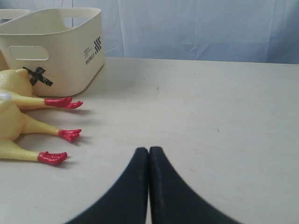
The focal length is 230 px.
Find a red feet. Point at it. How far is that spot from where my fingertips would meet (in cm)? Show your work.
Where the fingertips would meet: pixel (151, 166), depth ≈ 12.0 cm
Red feet: pixel (52, 158), depth ≈ 34.1 cm
Ahead = object depth − fingertip depth = 34.1 − 12.0 = 22.1 cm
Right of the fingertips ≈ -14.3 cm
Down from the fingertips ≈ 4.9 cm
Distance = √(ahead² + right² + down²) = √(22.1² + (-14.3)² + 4.9²) = 26.8 cm
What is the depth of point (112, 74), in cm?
59.6
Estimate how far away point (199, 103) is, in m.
0.47
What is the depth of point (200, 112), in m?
0.45
